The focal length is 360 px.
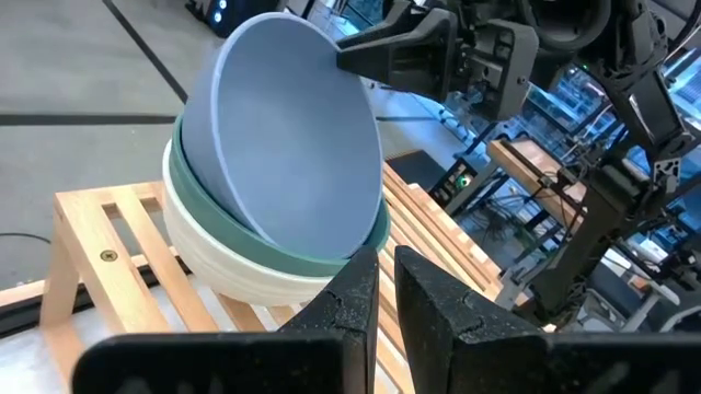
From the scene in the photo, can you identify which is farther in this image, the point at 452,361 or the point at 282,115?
the point at 282,115

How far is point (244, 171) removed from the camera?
242 mm

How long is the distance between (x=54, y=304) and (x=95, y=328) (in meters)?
0.05

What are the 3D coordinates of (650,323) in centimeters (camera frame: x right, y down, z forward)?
(175.2, 72.6, 207.6)

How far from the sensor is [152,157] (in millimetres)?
1669

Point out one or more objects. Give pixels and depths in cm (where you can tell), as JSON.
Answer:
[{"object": "cream bowl", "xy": [236, 278], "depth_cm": 19.6}, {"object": "teal bowl", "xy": [330, 257]}]

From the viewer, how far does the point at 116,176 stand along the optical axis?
1.48 m

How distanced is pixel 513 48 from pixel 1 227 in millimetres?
1532

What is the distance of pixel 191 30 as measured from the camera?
286.5 cm

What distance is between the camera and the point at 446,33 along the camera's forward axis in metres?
0.23

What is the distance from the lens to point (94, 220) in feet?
0.75

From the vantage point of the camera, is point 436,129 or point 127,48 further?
point 436,129

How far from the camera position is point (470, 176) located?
2701 millimetres

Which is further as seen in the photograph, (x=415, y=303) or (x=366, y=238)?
(x=366, y=238)

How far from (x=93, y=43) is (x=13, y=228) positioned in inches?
56.21

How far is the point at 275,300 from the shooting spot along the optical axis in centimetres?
21.4

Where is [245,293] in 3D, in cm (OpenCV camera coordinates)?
(-6.3, 5.4, 20.6)

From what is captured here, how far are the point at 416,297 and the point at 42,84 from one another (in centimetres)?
219.4
